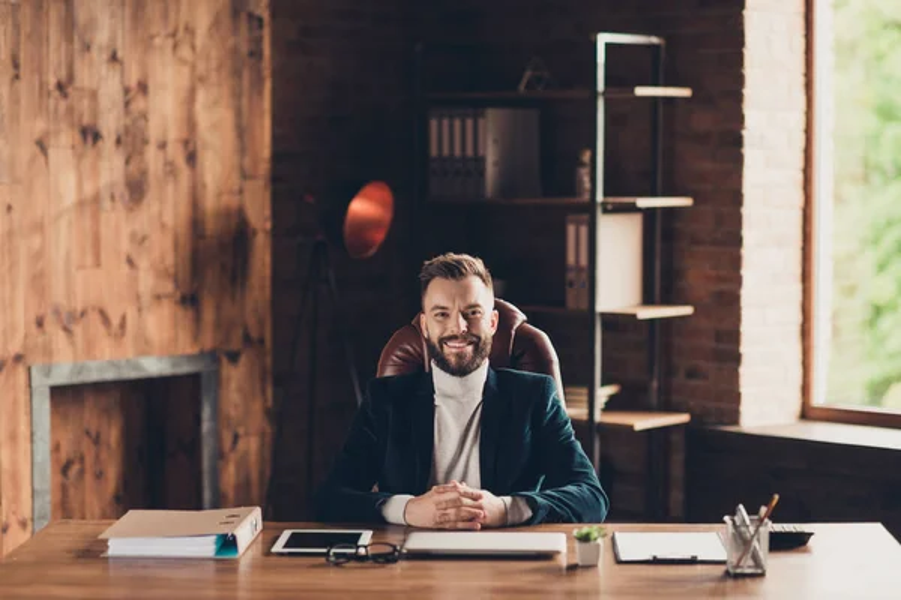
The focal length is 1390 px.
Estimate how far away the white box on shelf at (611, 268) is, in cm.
498.4
